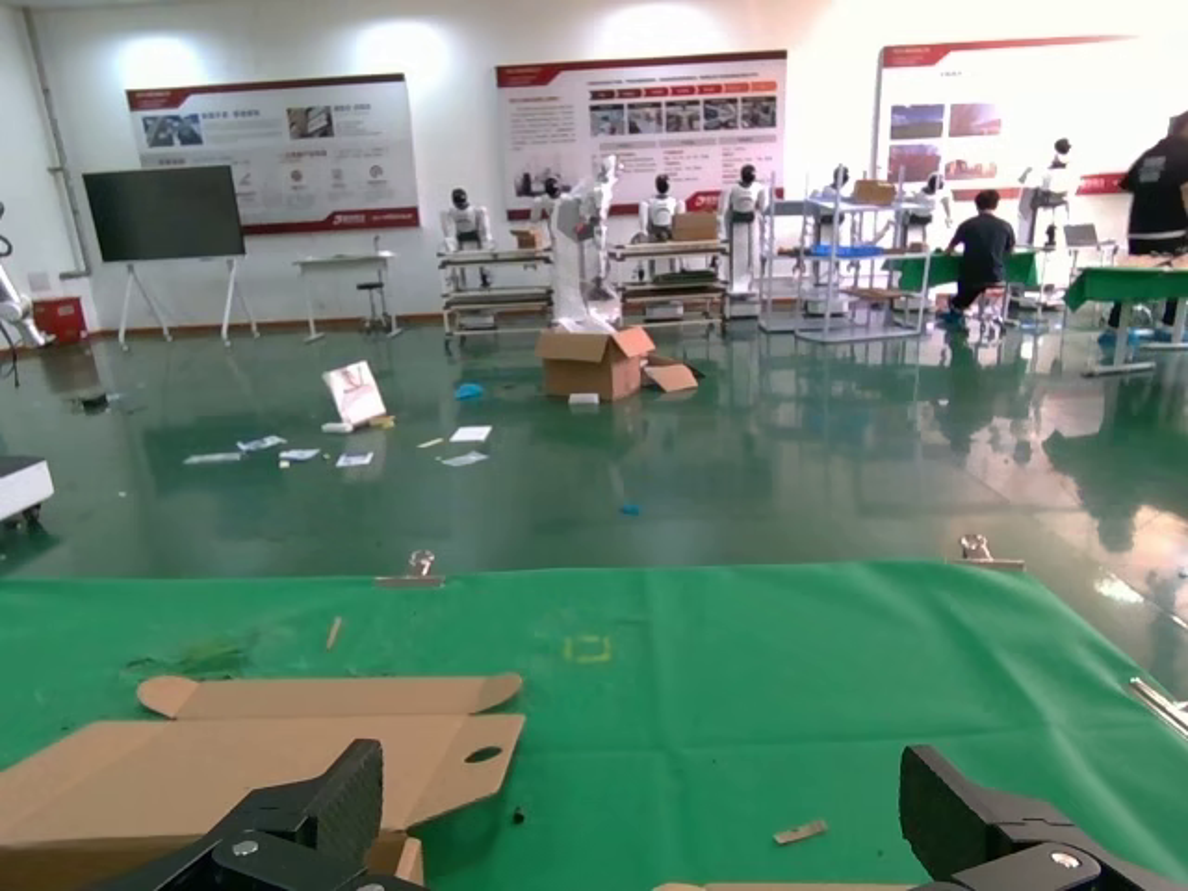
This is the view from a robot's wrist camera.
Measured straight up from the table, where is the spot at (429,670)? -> 0.0 cm
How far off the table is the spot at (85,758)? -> 2.9 cm
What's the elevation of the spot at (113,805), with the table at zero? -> 4.4 cm
